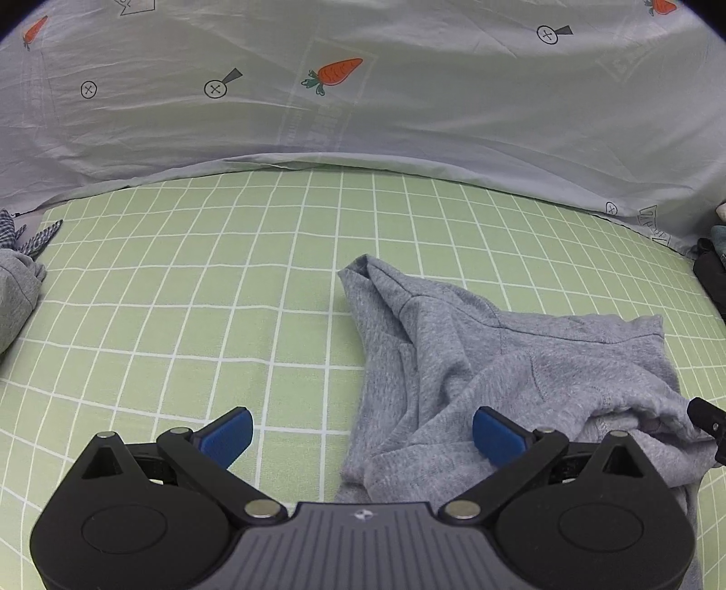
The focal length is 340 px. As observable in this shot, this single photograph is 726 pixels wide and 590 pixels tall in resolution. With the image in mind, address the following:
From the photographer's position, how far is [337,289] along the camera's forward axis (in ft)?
0.876

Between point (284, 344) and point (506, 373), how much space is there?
0.479 ft

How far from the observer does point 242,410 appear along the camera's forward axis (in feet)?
0.411

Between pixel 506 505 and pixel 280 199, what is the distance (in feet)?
1.147

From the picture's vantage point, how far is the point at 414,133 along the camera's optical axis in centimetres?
37.0

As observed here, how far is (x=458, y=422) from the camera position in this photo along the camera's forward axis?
153 mm

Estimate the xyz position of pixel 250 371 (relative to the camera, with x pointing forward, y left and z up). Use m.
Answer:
(0.217, 0.075, -0.027)

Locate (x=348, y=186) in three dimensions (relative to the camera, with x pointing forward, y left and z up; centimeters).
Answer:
(36.4, 1.6, 16.6)

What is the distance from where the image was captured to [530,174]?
0.399m

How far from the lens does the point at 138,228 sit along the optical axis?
0.298 metres

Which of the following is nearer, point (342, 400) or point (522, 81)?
point (342, 400)

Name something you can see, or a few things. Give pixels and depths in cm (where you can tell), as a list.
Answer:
- crumpled grey sweatshirt (499, 354)
- pale carrot-print sheet (363, 114): 34.8 cm
- green checked sheet (181, 296): 24.9 cm

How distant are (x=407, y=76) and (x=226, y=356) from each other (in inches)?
13.93

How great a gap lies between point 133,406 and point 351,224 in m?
0.249

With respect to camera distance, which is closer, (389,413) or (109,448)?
(109,448)

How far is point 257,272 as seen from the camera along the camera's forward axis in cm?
27.0

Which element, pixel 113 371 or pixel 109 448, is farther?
pixel 113 371

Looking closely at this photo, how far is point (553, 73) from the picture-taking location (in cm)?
27.8
